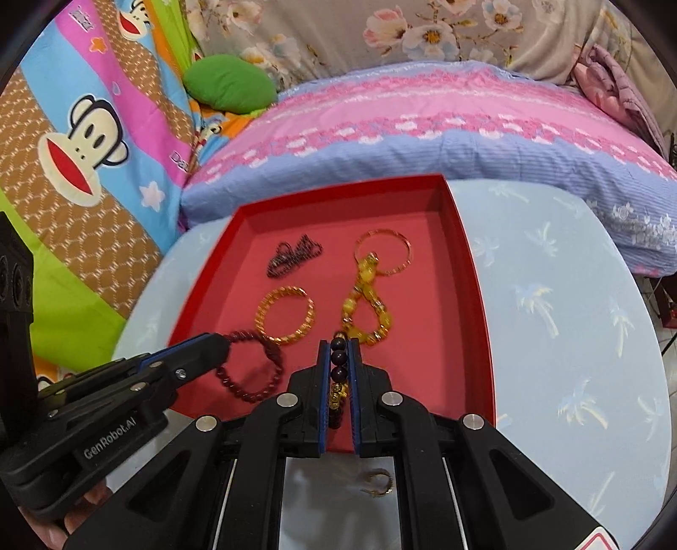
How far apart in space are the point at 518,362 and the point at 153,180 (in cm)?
58.7

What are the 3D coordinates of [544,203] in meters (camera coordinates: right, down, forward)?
(0.246, -0.098, 0.234)

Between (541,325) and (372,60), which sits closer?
(541,325)

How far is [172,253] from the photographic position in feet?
1.26

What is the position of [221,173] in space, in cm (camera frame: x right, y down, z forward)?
(-22.6, -21.4, 43.6)

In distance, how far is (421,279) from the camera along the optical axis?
0.22m

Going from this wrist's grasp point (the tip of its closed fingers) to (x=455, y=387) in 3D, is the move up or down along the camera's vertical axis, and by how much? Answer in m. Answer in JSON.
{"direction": "down", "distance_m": 0.033}

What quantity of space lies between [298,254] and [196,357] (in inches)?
6.74

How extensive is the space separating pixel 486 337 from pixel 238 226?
279mm

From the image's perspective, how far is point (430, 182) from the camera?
9.42 inches

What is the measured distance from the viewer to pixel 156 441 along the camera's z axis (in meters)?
0.18

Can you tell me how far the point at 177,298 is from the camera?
30.2cm

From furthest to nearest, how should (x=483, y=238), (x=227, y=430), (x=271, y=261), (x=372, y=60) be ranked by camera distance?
(x=372, y=60) → (x=271, y=261) → (x=483, y=238) → (x=227, y=430)

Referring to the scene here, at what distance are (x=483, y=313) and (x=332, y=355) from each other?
0.290ft

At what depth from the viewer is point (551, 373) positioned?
13.6 centimetres

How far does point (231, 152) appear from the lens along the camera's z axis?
510 mm

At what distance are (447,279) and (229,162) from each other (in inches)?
18.63

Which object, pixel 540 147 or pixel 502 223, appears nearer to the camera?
pixel 502 223

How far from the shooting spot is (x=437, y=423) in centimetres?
7.1

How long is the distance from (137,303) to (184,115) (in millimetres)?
494

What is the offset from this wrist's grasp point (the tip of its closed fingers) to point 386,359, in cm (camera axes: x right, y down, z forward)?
(3.3, 1.8, 5.6)

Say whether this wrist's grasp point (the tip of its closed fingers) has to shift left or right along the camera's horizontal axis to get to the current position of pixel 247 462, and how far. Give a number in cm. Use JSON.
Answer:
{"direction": "left", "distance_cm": 2.4}

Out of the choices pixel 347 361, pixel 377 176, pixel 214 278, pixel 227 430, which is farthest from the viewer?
pixel 377 176

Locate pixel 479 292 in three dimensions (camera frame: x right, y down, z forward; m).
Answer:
(0.083, 0.005, 0.141)

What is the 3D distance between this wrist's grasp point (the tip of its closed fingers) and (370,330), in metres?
0.08

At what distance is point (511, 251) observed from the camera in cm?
20.8
